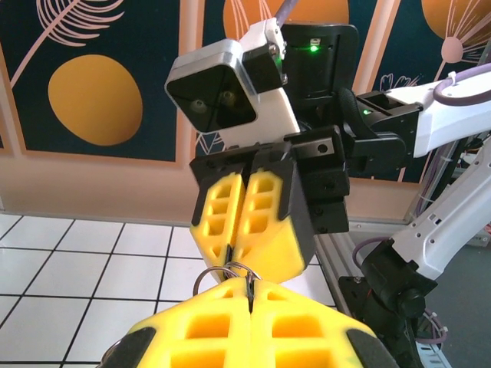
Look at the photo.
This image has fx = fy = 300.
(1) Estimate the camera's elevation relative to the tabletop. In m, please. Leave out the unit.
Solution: 0.41
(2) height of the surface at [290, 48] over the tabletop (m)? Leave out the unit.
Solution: 0.39
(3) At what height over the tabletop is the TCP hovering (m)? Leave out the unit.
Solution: 0.34
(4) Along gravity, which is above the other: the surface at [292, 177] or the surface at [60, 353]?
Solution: surface at [292, 177]
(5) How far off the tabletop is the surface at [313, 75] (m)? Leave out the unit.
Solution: 0.38
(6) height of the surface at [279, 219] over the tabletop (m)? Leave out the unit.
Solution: 0.33
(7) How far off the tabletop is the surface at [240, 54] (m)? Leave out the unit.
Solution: 0.39
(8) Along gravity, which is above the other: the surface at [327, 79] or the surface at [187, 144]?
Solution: surface at [327, 79]
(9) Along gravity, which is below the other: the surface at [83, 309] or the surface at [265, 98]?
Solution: surface at [83, 309]
